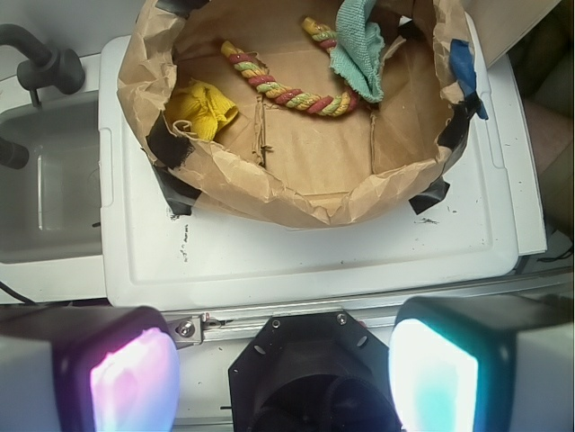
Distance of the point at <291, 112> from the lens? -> 29.4 cm
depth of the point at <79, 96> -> 32.5 cm
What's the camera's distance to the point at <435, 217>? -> 28.5 cm
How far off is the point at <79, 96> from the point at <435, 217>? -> 40.8 cm
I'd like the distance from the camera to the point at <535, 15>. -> 21.9 cm
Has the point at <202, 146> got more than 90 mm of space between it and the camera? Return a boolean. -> true
